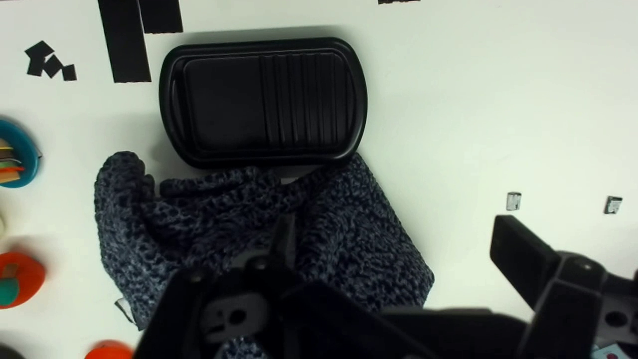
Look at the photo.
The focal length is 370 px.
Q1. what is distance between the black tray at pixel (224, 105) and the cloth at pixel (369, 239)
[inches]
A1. 10.0 in

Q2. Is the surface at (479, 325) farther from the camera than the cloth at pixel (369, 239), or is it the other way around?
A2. The cloth at pixel (369, 239)

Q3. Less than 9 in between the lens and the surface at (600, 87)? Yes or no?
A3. No

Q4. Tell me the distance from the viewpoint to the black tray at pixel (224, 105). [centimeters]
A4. 48.3 cm

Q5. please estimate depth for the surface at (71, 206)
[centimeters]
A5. 53.8 cm

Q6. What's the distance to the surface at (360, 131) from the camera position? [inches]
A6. 18.0 in

